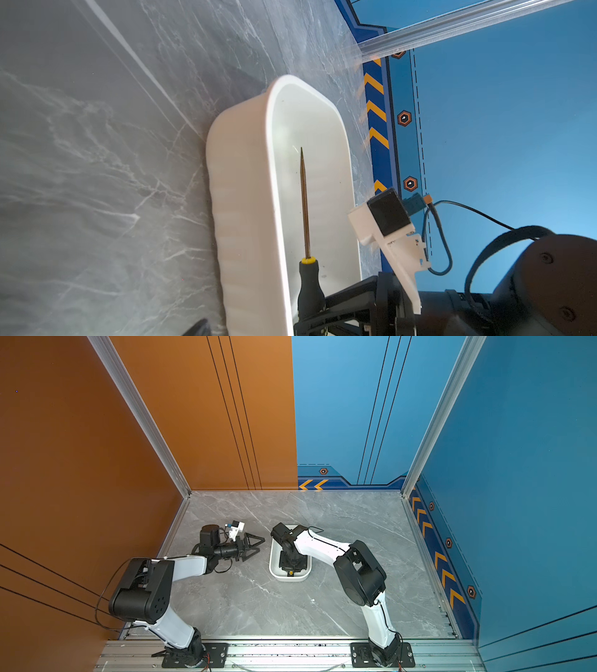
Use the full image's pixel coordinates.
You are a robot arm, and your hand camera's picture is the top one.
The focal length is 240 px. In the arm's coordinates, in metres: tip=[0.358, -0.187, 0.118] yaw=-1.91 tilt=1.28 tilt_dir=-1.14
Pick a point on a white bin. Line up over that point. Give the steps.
White bin: pixel (241, 215)
Spot straight below the gripper: (149, 315)
Error right in the picture ≈ 0.023 m
Error up in the picture ≈ 0.054 m
Picture right, in the arm's axes = (cos(yaw), sin(yaw)) = (cos(-1.91), sin(-1.91)) = (-0.333, -0.943)
Picture up, in the arm's axes = (-sin(yaw), cos(yaw)) = (0.943, -0.333)
Move = error right · picture right + error up · picture up = 0.023 · (-0.333, -0.943) + 0.054 · (0.943, -0.333) = (0.043, -0.040) m
Target = tip + move = (0.358, -0.187) + (0.043, -0.040) = (0.401, -0.227) m
Length of the move = √(0.043² + (-0.040)²) = 0.059 m
Already lined up (within 0.02 m)? 0.059 ≥ 0.02, so no
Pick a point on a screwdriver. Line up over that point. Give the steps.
Screwdriver: pixel (309, 279)
Spot straight below the gripper: (149, 315)
Error right in the picture ≈ 0.114 m
Error up in the picture ≈ 0.014 m
Picture right, in the arm's axes = (cos(yaw), sin(yaw)) = (cos(-1.91), sin(-1.91)) = (-0.333, -0.943)
Picture up, in the arm's axes = (-sin(yaw), cos(yaw)) = (0.943, -0.333)
Move = error right · picture right + error up · picture up = 0.114 · (-0.333, -0.943) + 0.014 · (0.943, -0.333) = (-0.025, -0.112) m
Target = tip + move = (0.358, -0.187) + (-0.025, -0.112) = (0.333, -0.299) m
Length of the move = √((-0.025)² + (-0.112)²) = 0.115 m
Already lined up (within 0.02 m)? 0.115 ≥ 0.02, so no
